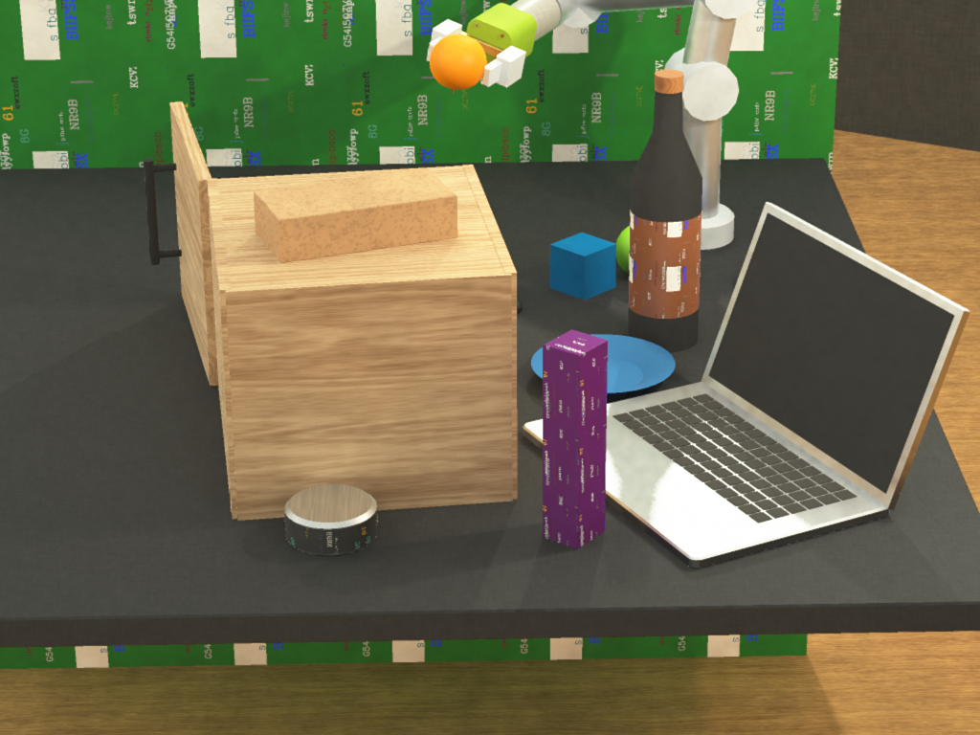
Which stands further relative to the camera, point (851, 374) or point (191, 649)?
point (191, 649)

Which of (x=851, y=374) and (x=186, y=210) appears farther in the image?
(x=186, y=210)

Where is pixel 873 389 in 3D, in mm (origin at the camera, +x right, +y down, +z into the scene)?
(364, 21, 2366)

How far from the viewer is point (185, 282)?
109.29 inches

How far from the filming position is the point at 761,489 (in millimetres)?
2360

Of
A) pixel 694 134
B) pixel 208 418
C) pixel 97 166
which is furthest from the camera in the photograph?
pixel 97 166

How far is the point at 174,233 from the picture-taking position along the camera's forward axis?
302.1cm

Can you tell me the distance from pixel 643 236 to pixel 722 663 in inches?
42.39

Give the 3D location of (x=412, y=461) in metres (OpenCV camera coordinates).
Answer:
(-0.073, 0.088, 2.336)

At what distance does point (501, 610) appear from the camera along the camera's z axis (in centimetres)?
217.9

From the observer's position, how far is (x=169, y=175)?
10.530 ft

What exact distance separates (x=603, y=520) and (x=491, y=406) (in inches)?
5.86

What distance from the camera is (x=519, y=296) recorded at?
283.2cm

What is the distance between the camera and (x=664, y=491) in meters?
2.36

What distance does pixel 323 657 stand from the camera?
139.61 inches

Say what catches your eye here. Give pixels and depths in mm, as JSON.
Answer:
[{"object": "bottle", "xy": [665, 228], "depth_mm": 2625}]

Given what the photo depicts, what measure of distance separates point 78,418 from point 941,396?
7.173 feet

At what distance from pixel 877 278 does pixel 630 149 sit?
90.3 cm
